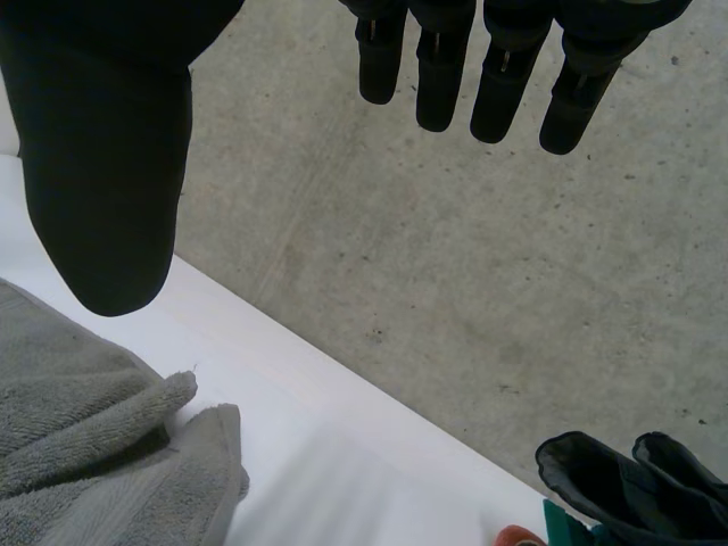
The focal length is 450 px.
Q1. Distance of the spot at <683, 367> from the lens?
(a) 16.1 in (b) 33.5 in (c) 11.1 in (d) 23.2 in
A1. (d)

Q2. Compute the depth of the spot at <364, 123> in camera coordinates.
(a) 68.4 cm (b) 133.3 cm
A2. (a)

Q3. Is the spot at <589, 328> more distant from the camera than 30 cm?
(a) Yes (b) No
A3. (a)

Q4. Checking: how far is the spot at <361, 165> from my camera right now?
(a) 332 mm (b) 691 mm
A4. (b)

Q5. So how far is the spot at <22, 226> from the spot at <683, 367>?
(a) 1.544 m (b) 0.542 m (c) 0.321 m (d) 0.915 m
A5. (d)

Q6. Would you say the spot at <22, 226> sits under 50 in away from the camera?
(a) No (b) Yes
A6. (b)

